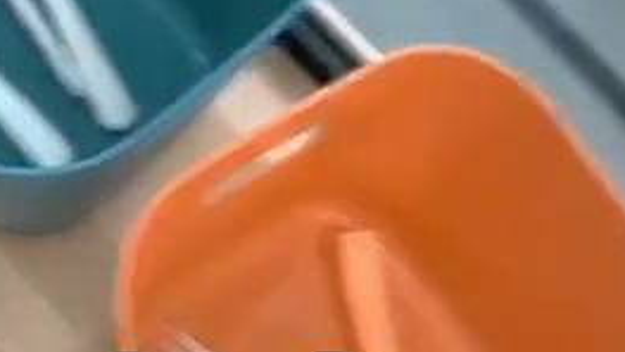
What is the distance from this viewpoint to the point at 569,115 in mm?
1671

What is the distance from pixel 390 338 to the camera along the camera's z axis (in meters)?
0.38

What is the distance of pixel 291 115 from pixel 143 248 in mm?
70

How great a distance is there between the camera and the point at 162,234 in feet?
0.89

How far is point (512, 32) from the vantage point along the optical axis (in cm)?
170.2

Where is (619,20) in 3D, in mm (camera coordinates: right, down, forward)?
(629, -319, 1818)

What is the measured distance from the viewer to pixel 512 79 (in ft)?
1.02

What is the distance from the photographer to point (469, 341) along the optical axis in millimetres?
389

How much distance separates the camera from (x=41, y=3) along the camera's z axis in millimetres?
380

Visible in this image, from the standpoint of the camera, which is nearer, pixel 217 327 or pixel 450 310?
pixel 217 327

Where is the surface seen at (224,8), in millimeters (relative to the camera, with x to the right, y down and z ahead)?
(-44, -80, 384)

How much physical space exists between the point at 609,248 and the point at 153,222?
0.585 ft

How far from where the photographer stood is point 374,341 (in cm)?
37.7

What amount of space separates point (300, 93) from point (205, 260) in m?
0.11

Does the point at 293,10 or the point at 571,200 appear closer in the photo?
the point at 293,10

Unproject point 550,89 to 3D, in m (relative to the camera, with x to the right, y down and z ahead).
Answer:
(0.459, -0.165, 1.678)

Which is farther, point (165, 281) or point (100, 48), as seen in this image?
point (100, 48)

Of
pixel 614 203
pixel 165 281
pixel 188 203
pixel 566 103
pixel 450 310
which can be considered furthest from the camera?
pixel 566 103

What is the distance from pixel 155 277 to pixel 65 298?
2.27 inches

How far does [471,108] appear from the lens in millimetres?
329

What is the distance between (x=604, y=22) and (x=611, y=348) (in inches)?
62.53

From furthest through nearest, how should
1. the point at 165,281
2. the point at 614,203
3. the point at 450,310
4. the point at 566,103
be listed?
1. the point at 566,103
2. the point at 450,310
3. the point at 165,281
4. the point at 614,203

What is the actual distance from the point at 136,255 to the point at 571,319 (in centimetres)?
19.7
